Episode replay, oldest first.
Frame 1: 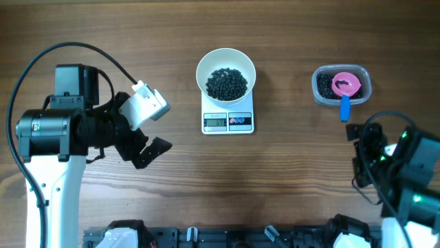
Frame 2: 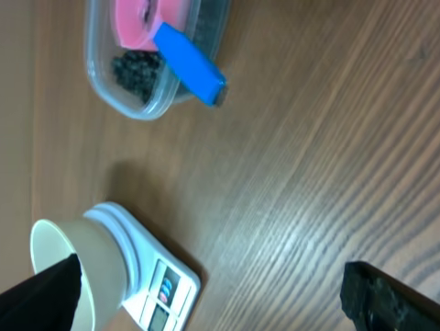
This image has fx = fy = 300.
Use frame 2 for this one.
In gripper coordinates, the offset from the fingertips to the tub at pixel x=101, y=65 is 11.7 centimeters left, 3.9 centimeters up and 23.8 centimeters forward.
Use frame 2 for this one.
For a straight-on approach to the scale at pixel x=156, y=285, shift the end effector 8.0 centimeters left and 23.5 centimeters down.
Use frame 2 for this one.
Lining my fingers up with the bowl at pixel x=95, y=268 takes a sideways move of 14.2 centimeters left.
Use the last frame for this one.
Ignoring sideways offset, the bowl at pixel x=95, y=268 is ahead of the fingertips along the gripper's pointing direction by 19.2 centimeters.
